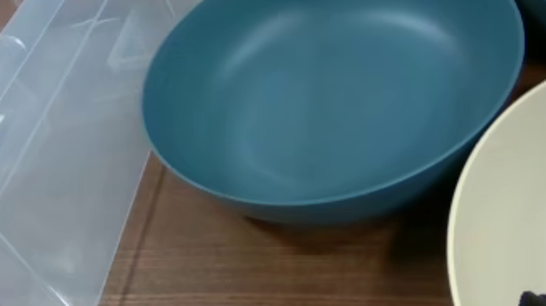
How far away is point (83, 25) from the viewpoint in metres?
0.25

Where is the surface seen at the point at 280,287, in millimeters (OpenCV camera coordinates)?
(4, 62, 253)

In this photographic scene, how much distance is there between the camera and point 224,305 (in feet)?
0.83

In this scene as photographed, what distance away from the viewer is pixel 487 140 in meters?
0.21

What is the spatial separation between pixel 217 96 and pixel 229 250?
4.30 inches

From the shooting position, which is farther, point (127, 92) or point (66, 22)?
point (127, 92)

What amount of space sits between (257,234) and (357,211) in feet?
0.21

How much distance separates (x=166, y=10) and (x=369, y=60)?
138 millimetres

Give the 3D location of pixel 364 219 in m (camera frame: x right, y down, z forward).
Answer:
(0.041, 0.029, 0.239)

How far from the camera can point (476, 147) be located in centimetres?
20.8

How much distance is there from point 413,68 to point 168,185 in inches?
6.32

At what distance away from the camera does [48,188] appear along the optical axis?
0.761 feet

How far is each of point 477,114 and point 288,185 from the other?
10.2 cm

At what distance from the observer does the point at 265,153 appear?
1.012 ft

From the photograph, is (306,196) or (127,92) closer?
(306,196)

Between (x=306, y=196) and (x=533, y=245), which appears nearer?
(x=533, y=245)

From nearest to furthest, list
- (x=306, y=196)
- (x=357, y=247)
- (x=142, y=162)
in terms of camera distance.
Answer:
(x=357, y=247), (x=306, y=196), (x=142, y=162)

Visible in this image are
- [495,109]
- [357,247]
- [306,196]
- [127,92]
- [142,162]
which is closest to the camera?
[495,109]

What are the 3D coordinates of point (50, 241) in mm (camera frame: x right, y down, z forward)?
(-97, 38, 235)

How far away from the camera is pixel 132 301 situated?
0.27 metres

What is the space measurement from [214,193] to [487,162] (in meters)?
0.11

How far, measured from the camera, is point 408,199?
231 mm

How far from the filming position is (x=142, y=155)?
12.70 inches
